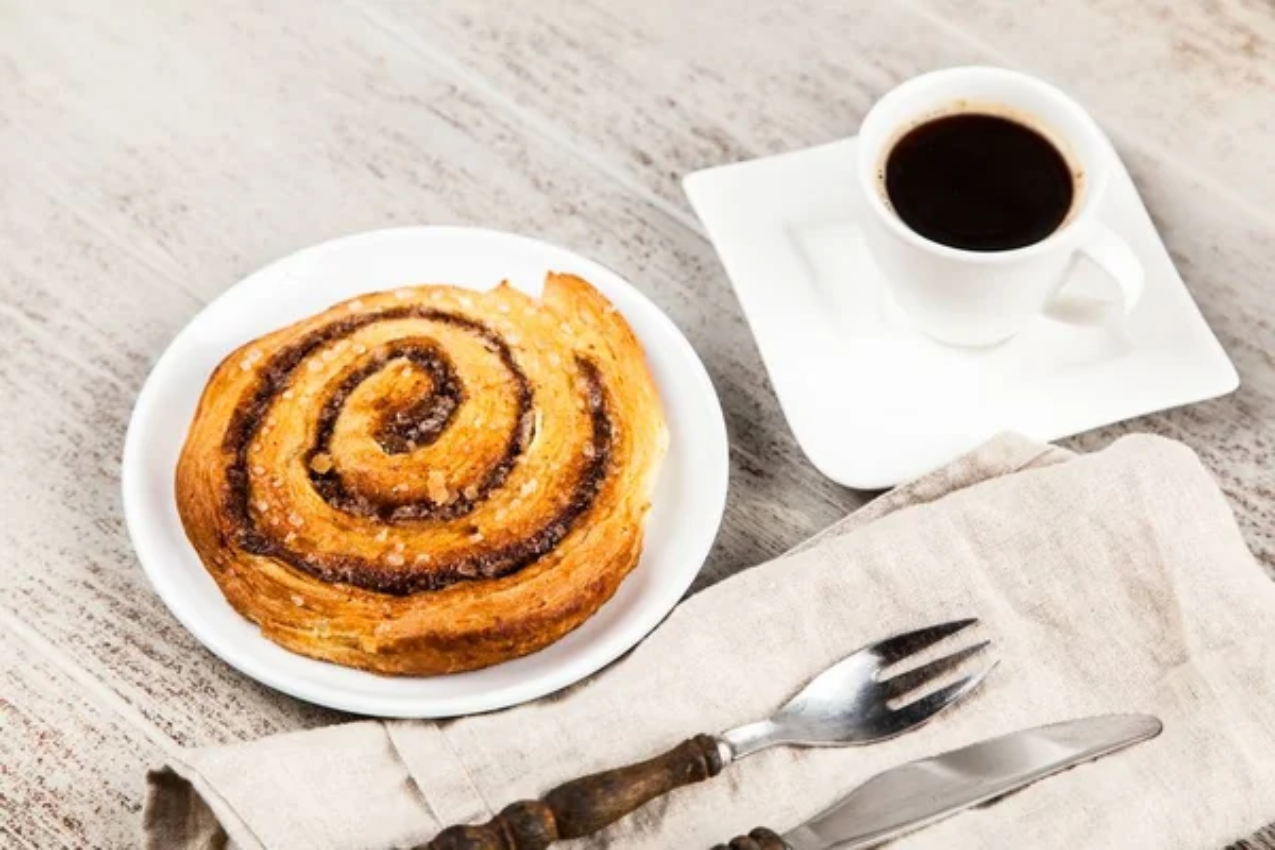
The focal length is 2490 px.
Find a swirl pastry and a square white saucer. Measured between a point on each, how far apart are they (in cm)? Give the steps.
Swirl pastry: pixel (428, 474), depth ~ 67.5 cm
Square white saucer: pixel (906, 372), depth ~ 73.7 cm
Gap across the image ~ 13.9 cm
Depth gap = 73.7 - 67.5 = 6.2 cm
Straight-line distance = sqrt(gap across the image**2 + depth gap**2) = sqrt(13.9**2 + 6.2**2) = 15.2 cm
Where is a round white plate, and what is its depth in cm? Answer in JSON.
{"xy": [387, 270], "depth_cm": 73.8}
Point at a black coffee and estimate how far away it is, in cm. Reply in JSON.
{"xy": [978, 183], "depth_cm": 71.8}
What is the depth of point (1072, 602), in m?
0.665
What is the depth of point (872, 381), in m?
0.734
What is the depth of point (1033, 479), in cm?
68.1
